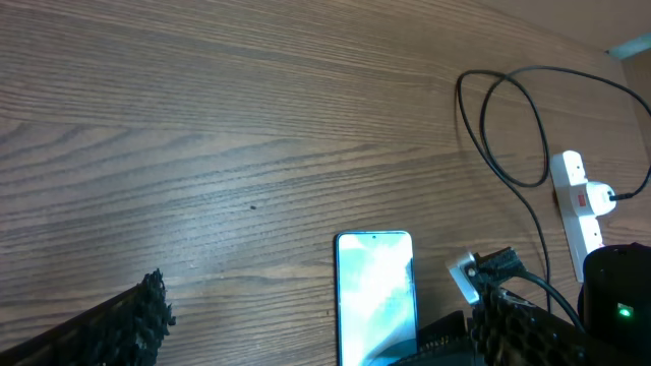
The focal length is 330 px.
Operator: Need depth of the phone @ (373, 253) from the camera.
Robot: 33.3 cm
Operator: From the jaws, how far left or right is the phone?
Robot: 4.8 cm to the right
